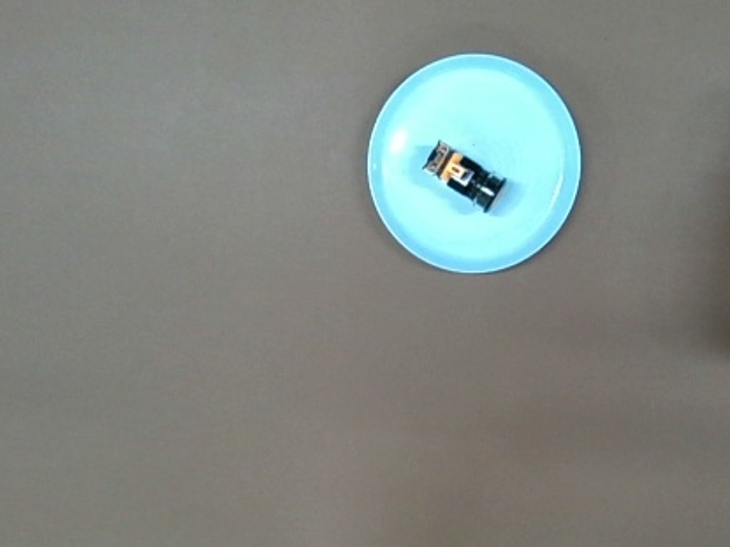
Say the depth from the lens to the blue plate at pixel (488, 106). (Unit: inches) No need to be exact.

About 23 inches.

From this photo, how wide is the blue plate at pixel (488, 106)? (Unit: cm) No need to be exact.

About 18 centimetres.

